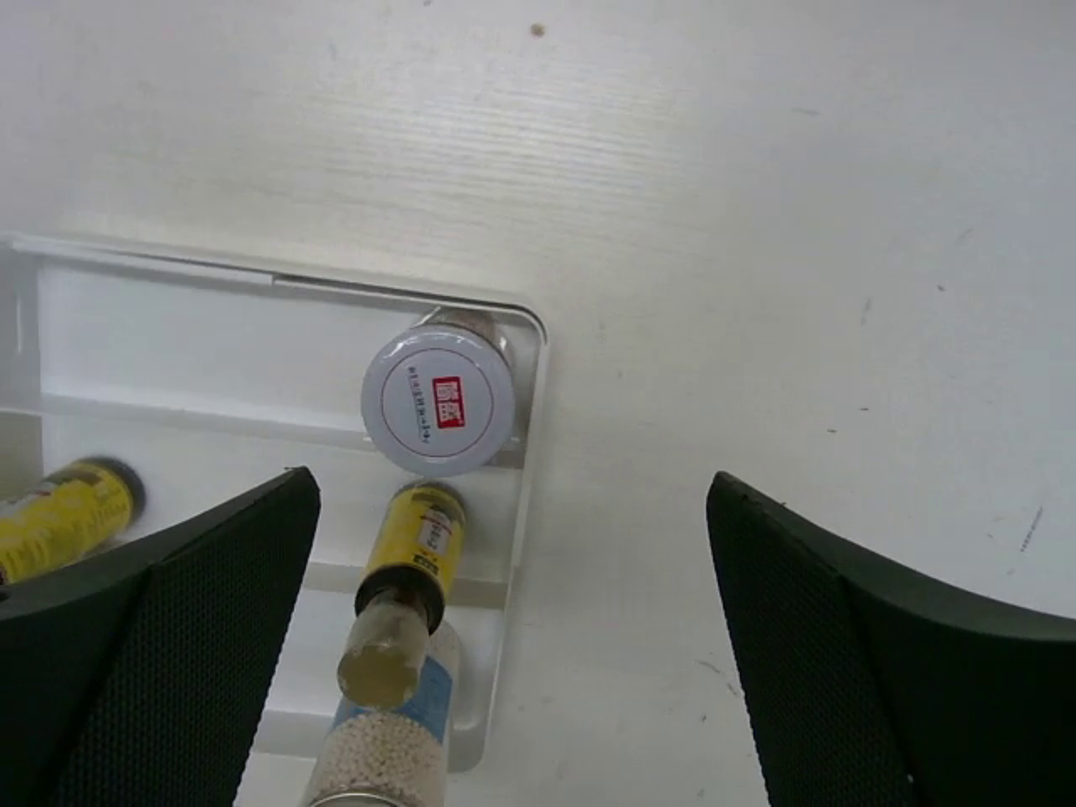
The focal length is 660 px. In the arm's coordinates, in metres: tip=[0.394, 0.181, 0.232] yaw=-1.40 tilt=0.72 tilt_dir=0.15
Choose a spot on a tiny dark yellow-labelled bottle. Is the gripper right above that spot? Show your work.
Tiny dark yellow-labelled bottle: pixel (91, 500)
Spot straight below the gripper: (517, 404)
Error right in the picture ≈ -0.212 m
Error up in the picture ≈ -0.057 m
Picture right, in the arm's axes = (cos(yaw), sin(yaw)) = (cos(-1.40), sin(-1.40)) = (0.170, -0.985)
Picture up, in the arm's axes = (-sin(yaw), cos(yaw)) = (0.985, 0.170)
Move = error right * picture right + error up * picture up = -0.212 * (0.170, -0.985) + (-0.057) * (0.985, 0.170) = (-0.092, 0.199) m
Target = tip + move = (0.394, 0.181) + (-0.092, 0.199) = (0.302, 0.380) m
Length of the move = sqrt((-0.092)^2 + 0.199^2) = 0.219 m
Lined up (within 0.02 m)? 0.219 >= 0.02, so no
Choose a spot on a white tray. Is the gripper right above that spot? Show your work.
White tray: pixel (195, 369)
Spot straight below the gripper: (517, 404)
Error right in the picture ≈ -0.173 m
Error up in the picture ≈ 0.005 m
Picture right, in the arm's axes = (cos(yaw), sin(yaw)) = (cos(-1.40), sin(-1.40)) = (0.170, -0.985)
Picture up, in the arm's axes = (-sin(yaw), cos(yaw)) = (0.985, 0.170)
Move = error right * picture right + error up * picture up = -0.173 * (0.170, -0.985) + 0.005 * (0.985, 0.170) = (-0.024, 0.171) m
Target = tip + move = (0.394, 0.181) + (-0.024, 0.171) = (0.370, 0.352) m
Length of the move = sqrt((-0.024)^2 + 0.171^2) = 0.173 m
Lined up (within 0.02 m)? 0.173 >= 0.02, so no
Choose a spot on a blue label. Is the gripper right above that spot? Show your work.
Blue label: pixel (431, 701)
Spot straight below the gripper: (517, 404)
Error right in the picture ≈ -0.041 m
Error up in the picture ≈ -0.149 m
Picture right, in the arm's axes = (cos(yaw), sin(yaw)) = (cos(-1.40), sin(-1.40)) = (0.170, -0.985)
Picture up, in the arm's axes = (-sin(yaw), cos(yaw)) = (0.985, 0.170)
Move = error right * picture right + error up * picture up = -0.041 * (0.170, -0.985) + (-0.149) * (0.985, 0.170) = (-0.154, 0.015) m
Target = tip + move = (0.394, 0.181) + (-0.154, 0.015) = (0.240, 0.196) m
Length of the move = sqrt((-0.154)^2 + 0.015^2) = 0.155 m
Lined up (within 0.02 m)? 0.155 >= 0.02, so no
